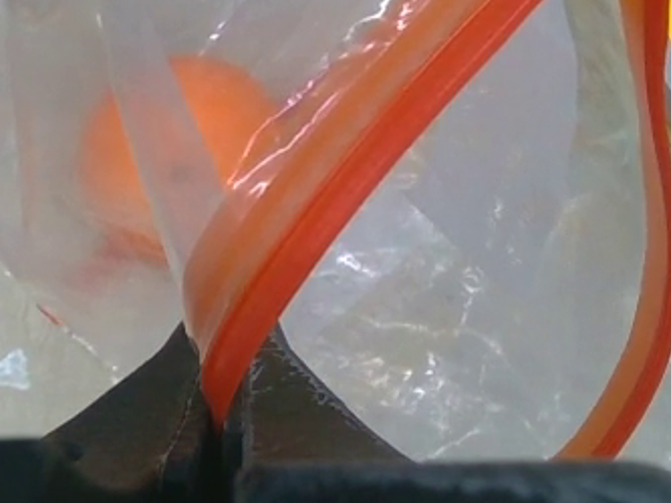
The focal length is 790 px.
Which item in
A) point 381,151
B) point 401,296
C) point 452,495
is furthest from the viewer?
point 401,296

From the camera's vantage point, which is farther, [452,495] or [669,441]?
[669,441]

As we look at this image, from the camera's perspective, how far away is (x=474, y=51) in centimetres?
8.9

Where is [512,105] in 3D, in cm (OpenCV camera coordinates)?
(7.4, -6.2, 33.1)

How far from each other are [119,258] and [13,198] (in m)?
0.053

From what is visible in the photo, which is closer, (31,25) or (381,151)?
(381,151)

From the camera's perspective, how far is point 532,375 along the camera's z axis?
14.73 inches

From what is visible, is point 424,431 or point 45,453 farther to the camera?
point 424,431

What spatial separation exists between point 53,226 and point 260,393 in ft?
0.831

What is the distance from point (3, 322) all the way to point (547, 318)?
0.789 feet

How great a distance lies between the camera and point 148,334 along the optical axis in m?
0.335

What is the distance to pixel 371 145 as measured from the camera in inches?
3.52

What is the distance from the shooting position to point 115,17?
0.985 ft

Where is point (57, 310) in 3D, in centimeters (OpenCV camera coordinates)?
(-11.9, 2.5, 33.0)

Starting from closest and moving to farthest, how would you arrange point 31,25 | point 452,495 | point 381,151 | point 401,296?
point 452,495 < point 381,151 < point 31,25 < point 401,296

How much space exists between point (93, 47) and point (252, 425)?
0.852 ft

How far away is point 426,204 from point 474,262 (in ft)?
0.121

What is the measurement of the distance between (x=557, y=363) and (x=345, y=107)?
1.015ft

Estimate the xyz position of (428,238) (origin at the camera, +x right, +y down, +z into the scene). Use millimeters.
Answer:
(40, -6, 351)

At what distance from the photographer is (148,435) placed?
0.264 ft

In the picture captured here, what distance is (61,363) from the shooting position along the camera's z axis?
33.2cm

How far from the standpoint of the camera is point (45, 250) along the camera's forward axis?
0.324 metres

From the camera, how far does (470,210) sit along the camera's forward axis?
0.347 m
